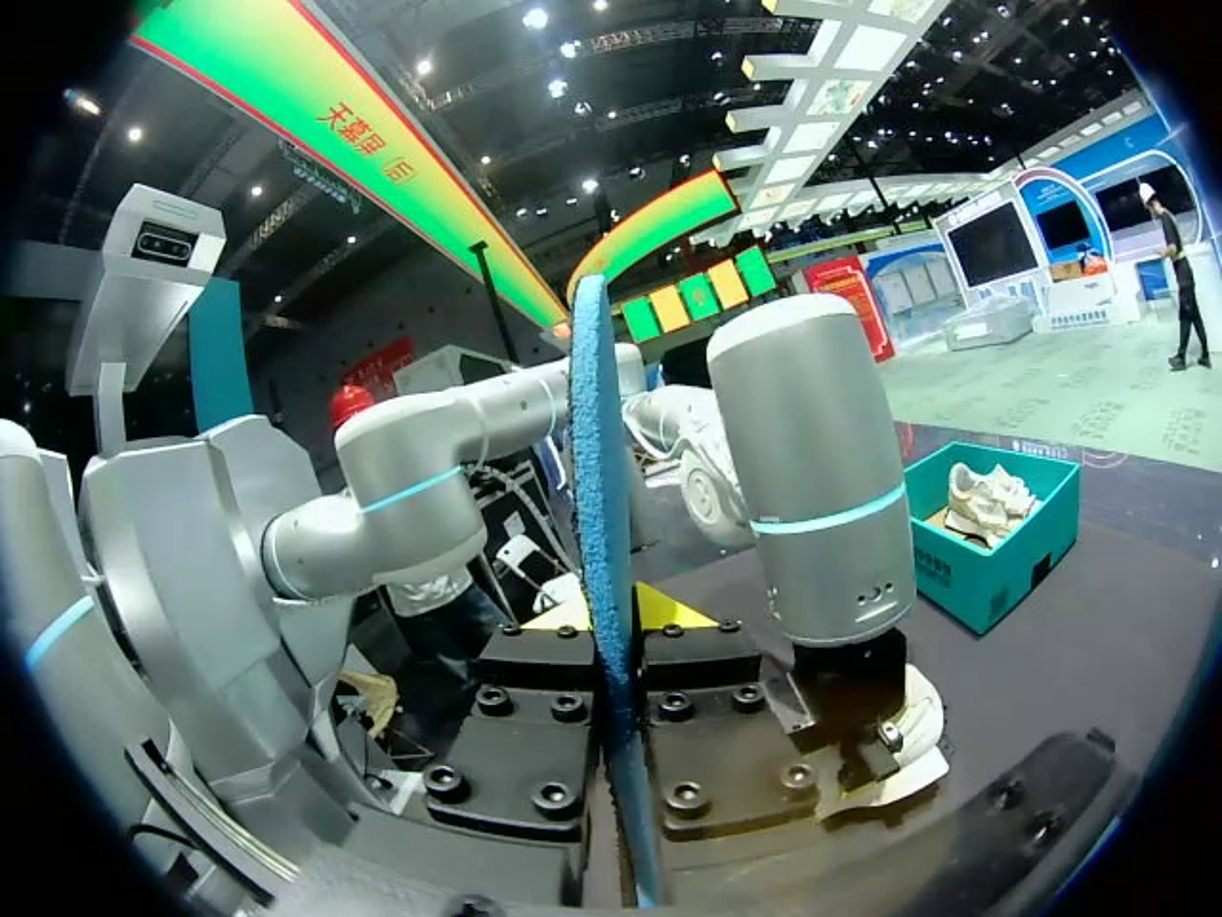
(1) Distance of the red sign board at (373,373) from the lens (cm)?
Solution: Around 646.7 cm.
